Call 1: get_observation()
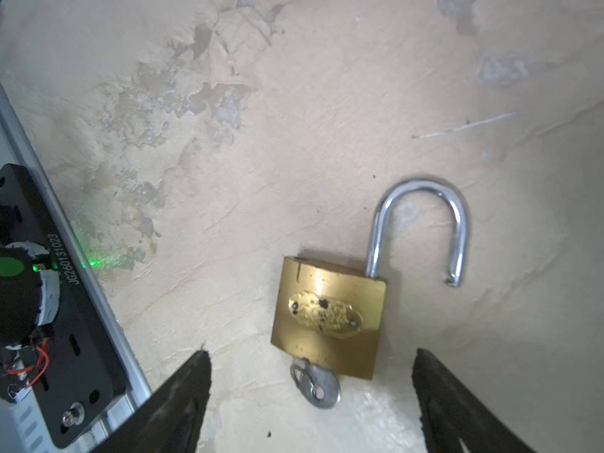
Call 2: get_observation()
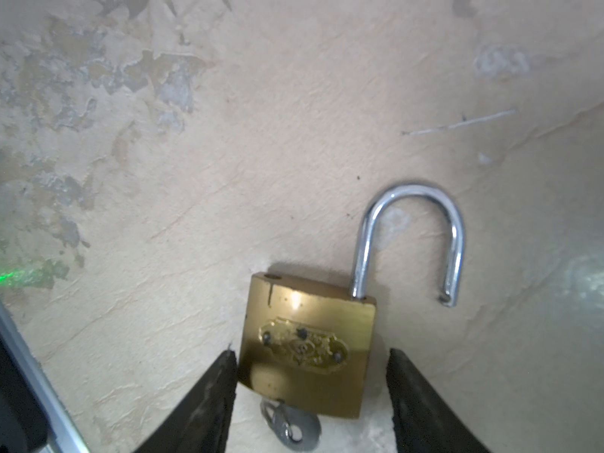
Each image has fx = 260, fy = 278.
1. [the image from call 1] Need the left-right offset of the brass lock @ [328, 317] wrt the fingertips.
Right: 8 mm
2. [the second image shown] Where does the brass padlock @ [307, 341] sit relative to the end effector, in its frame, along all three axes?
Left: 1 mm, up: 13 mm, forward: 1 mm
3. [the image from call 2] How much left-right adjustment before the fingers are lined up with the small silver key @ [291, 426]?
Left: 7 mm
